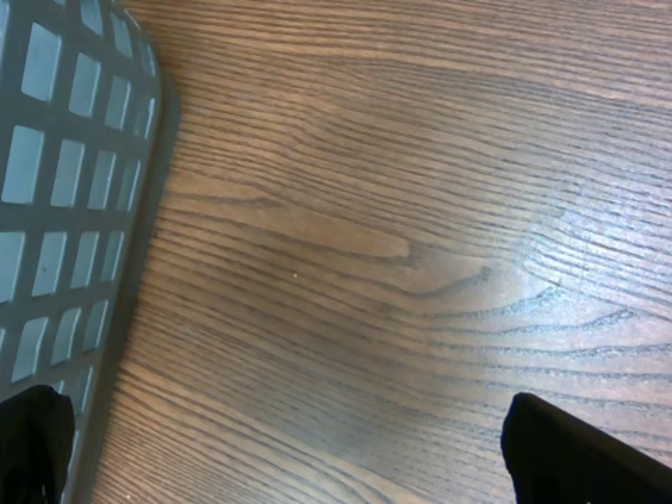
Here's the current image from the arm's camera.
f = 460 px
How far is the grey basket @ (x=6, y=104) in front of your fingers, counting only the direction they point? 0.074 m more.
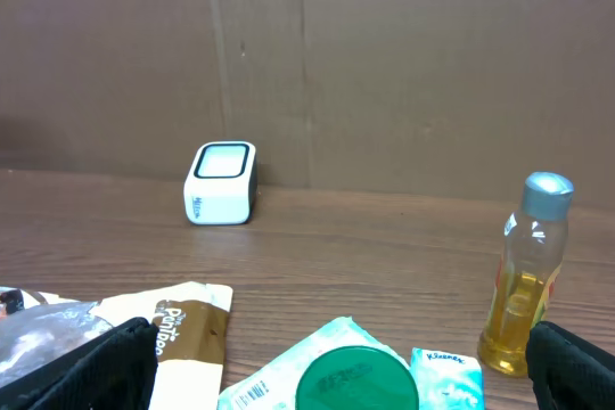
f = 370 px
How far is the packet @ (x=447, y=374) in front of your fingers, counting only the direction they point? 0.123 m more.
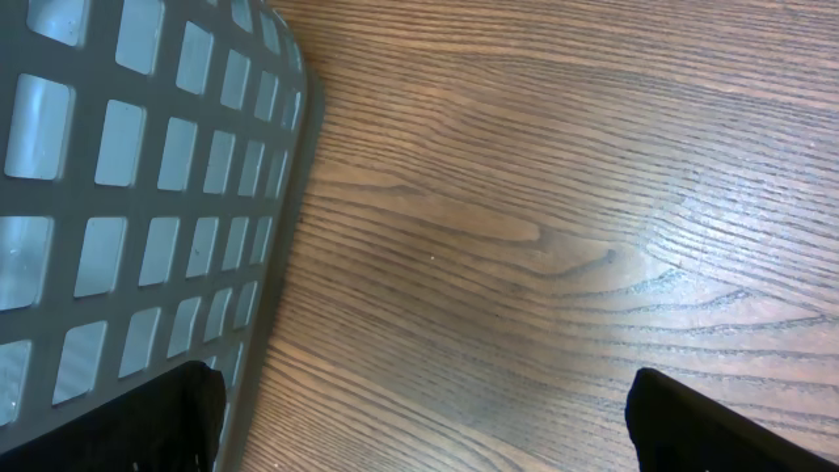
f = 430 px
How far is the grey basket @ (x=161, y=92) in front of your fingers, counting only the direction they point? 0.074 m more.
